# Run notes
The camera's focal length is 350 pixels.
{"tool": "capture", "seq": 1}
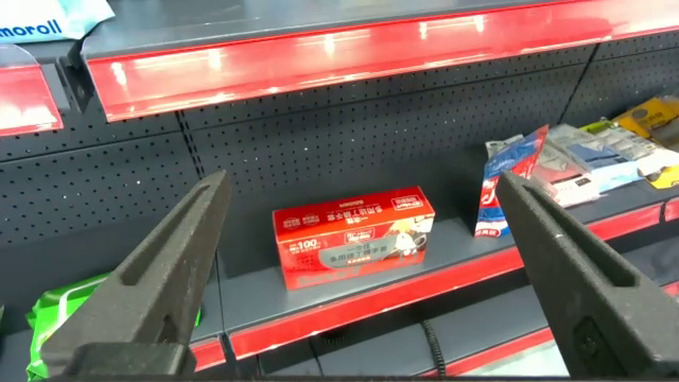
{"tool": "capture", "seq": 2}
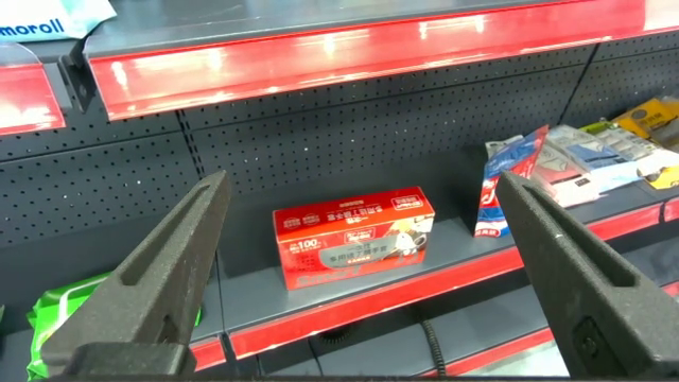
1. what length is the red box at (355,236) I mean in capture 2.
approximately 23.7 cm
